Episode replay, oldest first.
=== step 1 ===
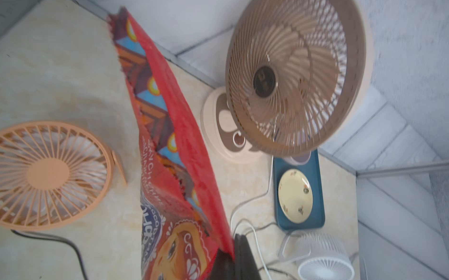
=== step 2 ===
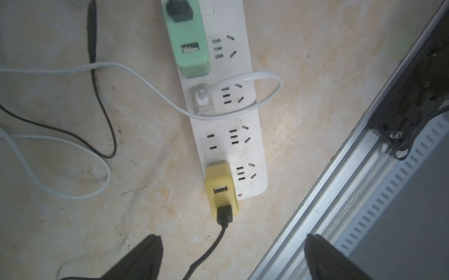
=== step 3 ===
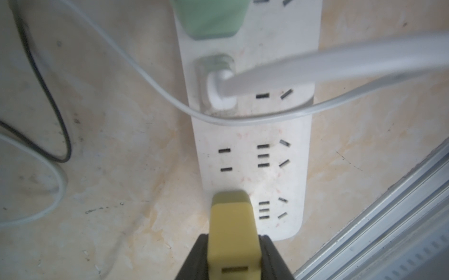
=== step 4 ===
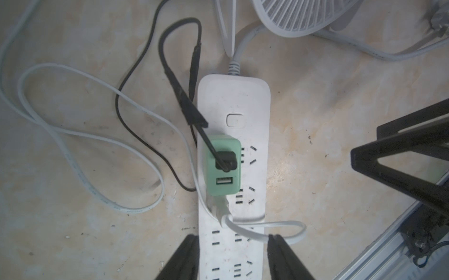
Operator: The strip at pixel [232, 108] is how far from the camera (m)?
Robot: 0.151 m
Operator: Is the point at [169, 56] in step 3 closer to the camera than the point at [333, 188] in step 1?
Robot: yes
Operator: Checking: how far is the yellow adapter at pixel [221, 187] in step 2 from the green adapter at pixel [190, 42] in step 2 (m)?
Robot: 0.114 m
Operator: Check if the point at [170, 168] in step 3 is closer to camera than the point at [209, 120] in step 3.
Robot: no
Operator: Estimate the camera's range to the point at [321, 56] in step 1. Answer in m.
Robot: 0.218 m
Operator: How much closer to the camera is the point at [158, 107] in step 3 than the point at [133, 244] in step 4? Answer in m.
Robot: 0.067 m
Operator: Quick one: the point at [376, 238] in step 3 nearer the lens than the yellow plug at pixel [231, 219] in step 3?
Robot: no
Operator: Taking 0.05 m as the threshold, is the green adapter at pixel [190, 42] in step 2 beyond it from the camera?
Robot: yes
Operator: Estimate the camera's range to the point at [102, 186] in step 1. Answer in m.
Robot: 0.232 m
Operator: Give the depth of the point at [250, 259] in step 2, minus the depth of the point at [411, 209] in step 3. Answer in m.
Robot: 0.077 m
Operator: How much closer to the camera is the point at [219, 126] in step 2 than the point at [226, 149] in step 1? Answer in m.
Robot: 0.217 m
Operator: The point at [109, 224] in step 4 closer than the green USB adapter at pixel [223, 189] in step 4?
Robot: no
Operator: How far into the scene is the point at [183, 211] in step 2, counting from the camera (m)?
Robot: 0.216 m
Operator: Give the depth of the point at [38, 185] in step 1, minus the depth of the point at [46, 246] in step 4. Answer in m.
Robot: 0.037 m
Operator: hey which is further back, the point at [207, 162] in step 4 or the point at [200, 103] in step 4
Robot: the point at [200, 103] in step 4
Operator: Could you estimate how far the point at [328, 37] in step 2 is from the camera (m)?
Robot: 0.192 m
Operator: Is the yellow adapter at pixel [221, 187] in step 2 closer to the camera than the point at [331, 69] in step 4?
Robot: yes
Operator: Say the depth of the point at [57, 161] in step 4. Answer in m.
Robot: 0.156 m
